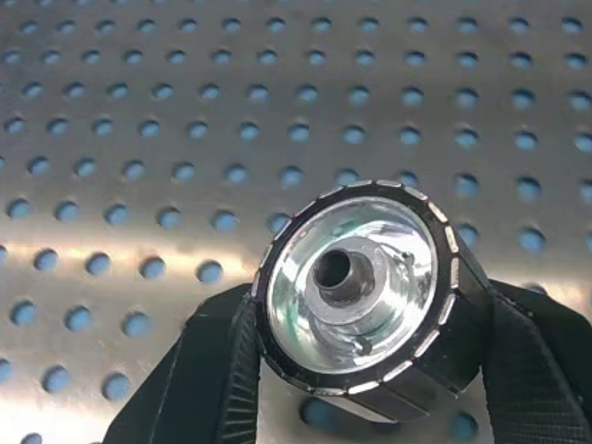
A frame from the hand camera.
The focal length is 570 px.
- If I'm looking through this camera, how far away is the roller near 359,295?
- 9.4 cm
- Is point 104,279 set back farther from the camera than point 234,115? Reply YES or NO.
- NO
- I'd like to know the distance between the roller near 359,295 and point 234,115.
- 10.5 cm
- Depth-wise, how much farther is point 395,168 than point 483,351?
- 6.7 cm
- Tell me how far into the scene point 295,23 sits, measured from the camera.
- 20.4 cm
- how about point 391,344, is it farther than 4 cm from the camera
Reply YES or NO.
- YES
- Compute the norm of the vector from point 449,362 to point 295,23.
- 14.7 cm
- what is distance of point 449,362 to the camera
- 9.3 cm
